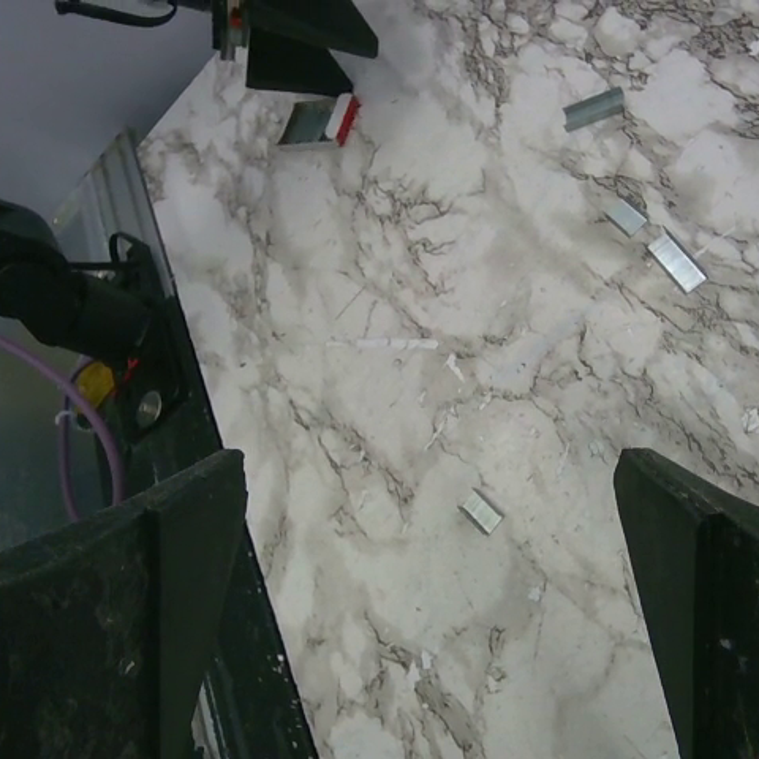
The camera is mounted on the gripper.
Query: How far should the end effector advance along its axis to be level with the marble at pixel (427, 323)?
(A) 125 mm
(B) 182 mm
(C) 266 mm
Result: B
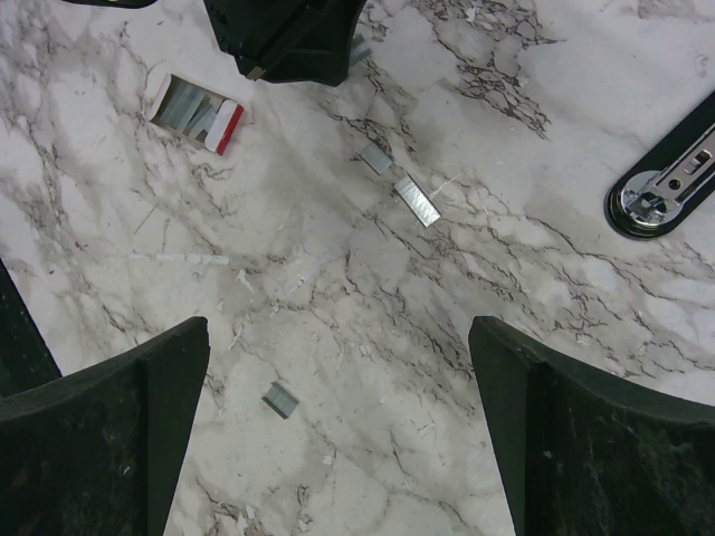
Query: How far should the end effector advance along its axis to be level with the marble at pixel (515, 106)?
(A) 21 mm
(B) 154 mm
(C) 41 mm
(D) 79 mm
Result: B
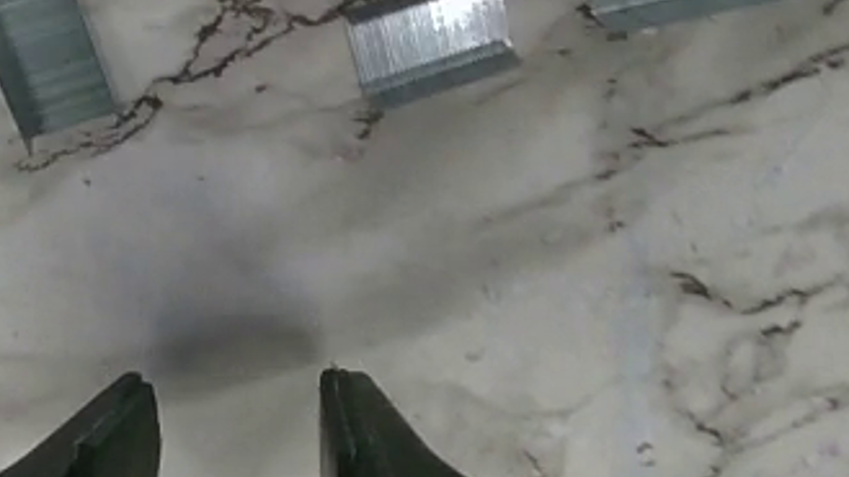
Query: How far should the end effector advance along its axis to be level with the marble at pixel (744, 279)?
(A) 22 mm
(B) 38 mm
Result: A
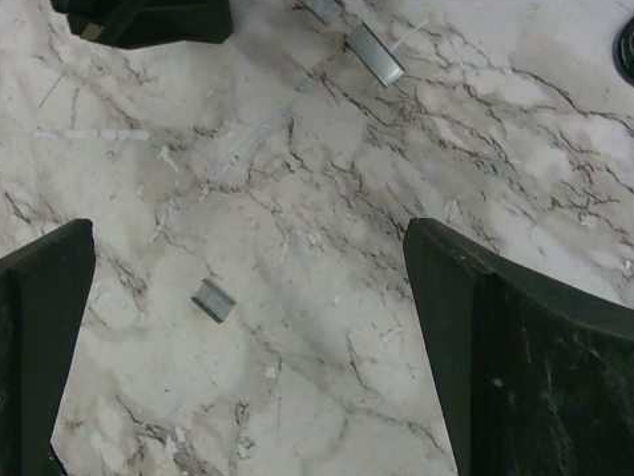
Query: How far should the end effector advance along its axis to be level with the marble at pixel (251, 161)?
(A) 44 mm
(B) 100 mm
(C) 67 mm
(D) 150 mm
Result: B
